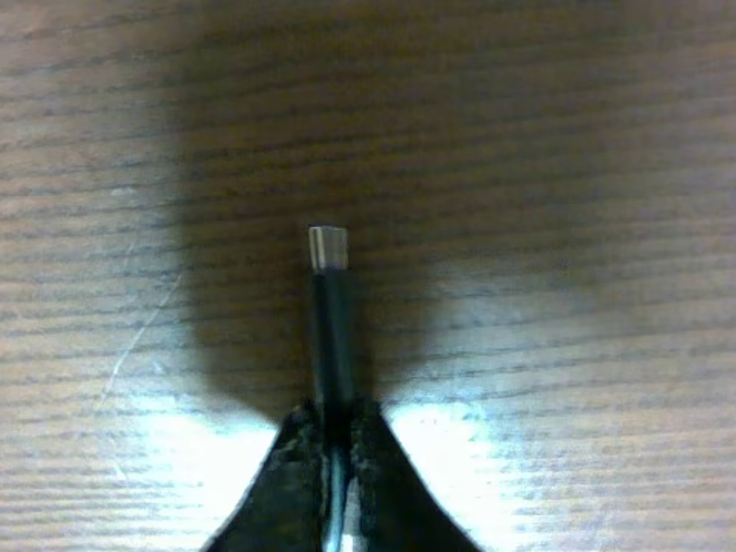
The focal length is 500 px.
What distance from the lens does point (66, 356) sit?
0.299ft

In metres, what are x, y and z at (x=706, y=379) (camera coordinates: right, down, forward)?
(0.063, 0.019, 0.098)

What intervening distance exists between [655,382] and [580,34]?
0.209ft

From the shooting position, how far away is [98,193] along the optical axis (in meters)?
0.08

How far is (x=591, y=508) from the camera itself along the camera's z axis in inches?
4.24

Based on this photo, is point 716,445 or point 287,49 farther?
point 716,445

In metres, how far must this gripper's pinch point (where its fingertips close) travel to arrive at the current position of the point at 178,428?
0.03

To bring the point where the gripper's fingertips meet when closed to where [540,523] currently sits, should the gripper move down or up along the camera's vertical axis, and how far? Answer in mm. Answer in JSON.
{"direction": "down", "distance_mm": 18}

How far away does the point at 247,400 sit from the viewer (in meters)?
0.10

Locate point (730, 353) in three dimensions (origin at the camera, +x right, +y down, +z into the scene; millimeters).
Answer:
(66, 14, 97)

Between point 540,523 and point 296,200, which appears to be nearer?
point 296,200

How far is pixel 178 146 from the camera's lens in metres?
0.08

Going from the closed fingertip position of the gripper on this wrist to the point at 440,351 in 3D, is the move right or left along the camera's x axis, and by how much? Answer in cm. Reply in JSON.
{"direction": "right", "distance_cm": 2.2}

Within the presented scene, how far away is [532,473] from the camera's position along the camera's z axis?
0.341ft

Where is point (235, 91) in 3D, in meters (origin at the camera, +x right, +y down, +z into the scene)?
(-0.021, -0.029, 0.077)

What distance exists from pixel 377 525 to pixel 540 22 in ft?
0.25

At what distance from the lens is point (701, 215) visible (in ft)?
0.29

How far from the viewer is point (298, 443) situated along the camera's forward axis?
0.08 meters

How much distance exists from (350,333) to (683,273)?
0.192ft

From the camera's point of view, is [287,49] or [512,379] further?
[512,379]

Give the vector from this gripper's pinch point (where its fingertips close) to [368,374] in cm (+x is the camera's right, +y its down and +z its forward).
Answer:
(0.9, -1.6, 0.1)

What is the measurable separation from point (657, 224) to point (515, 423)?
0.04m

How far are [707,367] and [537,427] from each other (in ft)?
0.11

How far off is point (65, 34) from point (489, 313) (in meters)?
0.08

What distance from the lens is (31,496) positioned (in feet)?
0.33
